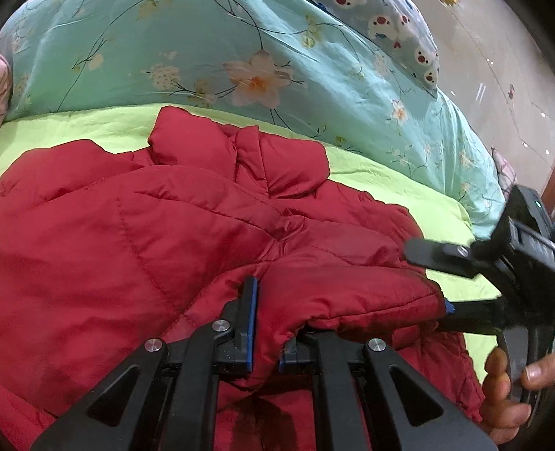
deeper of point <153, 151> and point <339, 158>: Point <339, 158>.
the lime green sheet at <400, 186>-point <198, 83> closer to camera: Point <198, 83>.
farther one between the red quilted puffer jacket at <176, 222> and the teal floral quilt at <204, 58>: The teal floral quilt.
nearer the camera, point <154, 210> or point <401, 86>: Point <154, 210>.
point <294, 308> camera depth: 3.1 in.
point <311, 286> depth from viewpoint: 3.5 in.
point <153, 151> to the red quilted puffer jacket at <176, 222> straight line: 6.8 in.
